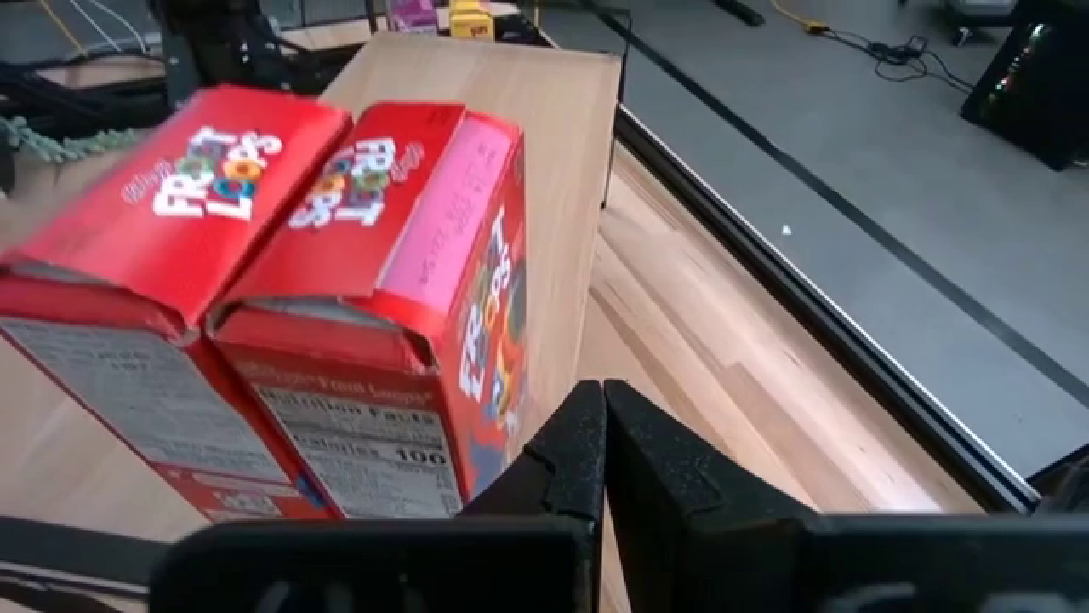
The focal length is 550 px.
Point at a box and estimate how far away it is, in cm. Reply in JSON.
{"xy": [114, 278], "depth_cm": 9.0}
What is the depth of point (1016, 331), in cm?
161.5
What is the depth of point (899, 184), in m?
2.068
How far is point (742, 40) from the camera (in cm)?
287.3
